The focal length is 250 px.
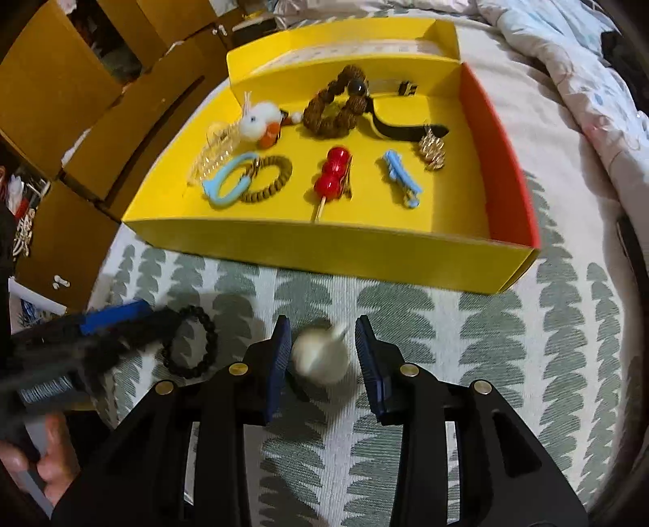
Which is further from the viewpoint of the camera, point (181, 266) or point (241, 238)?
point (181, 266)

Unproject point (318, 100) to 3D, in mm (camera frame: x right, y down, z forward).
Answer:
(-2, -184, 248)

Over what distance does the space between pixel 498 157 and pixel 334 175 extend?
0.401 ft

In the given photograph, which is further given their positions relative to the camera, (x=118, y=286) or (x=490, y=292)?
(x=118, y=286)

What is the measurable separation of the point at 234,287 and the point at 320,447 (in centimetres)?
13.9

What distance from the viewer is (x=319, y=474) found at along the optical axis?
12.0 cm

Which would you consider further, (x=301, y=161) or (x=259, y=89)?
(x=259, y=89)

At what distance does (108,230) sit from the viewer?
0.729 m

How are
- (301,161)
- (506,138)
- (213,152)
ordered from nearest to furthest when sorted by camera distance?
(506,138)
(301,161)
(213,152)

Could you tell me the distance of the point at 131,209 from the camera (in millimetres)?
205

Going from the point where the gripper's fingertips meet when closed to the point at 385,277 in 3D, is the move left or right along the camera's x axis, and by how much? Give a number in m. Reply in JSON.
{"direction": "right", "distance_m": 0.038}

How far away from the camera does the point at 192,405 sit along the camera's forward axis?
0.205ft

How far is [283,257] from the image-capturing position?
0.166 meters

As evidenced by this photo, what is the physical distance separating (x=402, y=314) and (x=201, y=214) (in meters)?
0.210

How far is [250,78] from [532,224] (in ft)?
1.207

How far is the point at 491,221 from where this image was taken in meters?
0.143

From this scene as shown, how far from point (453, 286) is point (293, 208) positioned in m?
0.132

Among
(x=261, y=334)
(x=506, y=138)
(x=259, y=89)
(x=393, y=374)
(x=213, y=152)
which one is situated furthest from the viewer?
(x=259, y=89)

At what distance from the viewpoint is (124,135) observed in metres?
0.622

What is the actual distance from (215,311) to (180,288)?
0.055 meters

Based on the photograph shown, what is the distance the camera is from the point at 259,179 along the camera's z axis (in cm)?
22.8

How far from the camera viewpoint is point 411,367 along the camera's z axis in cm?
7.9

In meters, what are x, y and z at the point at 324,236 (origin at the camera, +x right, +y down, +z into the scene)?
(0.002, -0.012, 0.128)

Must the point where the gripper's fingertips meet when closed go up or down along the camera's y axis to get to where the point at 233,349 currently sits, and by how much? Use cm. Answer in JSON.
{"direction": "down", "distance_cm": 3.2}

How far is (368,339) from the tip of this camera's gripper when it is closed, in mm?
35

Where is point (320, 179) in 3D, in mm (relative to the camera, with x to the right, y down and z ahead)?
(0, -60, 180)

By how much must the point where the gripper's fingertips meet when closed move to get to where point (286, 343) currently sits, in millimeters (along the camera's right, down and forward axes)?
(-16, -1, -25)
